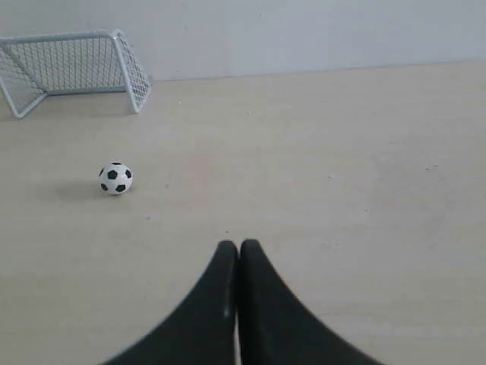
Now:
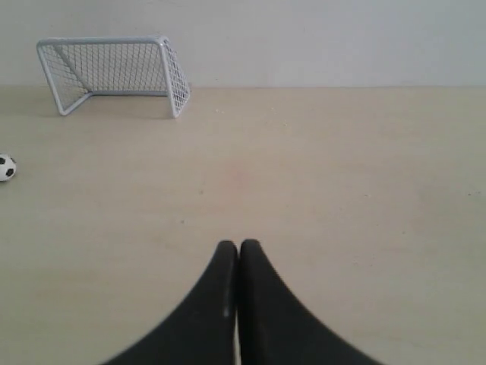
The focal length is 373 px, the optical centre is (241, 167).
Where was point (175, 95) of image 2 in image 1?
[134, 90]
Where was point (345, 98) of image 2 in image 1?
[307, 82]
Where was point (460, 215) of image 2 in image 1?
[419, 190]
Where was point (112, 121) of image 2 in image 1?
[70, 121]
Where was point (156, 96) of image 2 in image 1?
[115, 92]
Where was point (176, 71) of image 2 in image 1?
[134, 65]
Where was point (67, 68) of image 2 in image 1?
[19, 69]
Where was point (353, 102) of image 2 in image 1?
[314, 86]
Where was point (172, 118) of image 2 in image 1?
[133, 113]
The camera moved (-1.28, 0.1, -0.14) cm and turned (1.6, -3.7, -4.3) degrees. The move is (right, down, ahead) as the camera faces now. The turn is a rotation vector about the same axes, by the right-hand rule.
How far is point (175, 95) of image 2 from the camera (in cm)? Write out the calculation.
In image 1: (134, 90)
Lens distortion: small
Without the rotation = (134, 90) rotated by (-1.6, 3.7, 4.3) degrees = (166, 95)
Parallax in x = 166 - 175 = -9 px, too small to triangulate
Depth by eye ≈ 58.1 cm
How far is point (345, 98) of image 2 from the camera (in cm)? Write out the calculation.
In image 1: (307, 82)
Lens distortion: small
Without the rotation = (307, 82) rotated by (-1.6, 3.7, 4.3) degrees = (338, 98)
Parallax in x = 338 - 345 = -7 px, too small to triangulate
Depth by eye ≈ 60.4 cm
